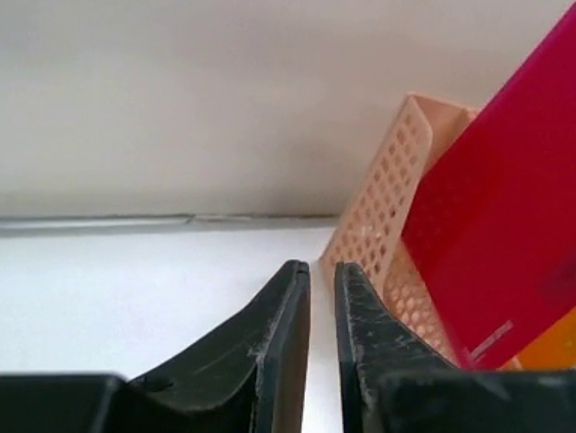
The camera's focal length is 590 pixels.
Which is closer to where the photo was taken from, the point at column 137, row 162 or the point at column 543, row 186?
A) the point at column 137, row 162
B) the point at column 543, row 186
Answer: B
Has the point at column 56, row 386 got more than 9 centimetres of space between it and the camera?
A) Yes
B) No
Answer: B
What depth does the camera see the point at column 261, row 101 at?
A) 228 centimetres
B) 72 centimetres
C) 129 centimetres
D) 406 centimetres
Answer: B
Quick one: the point at column 341, row 153 nearer the lens than the point at column 220, row 3?
A) Yes
B) No
Answer: B
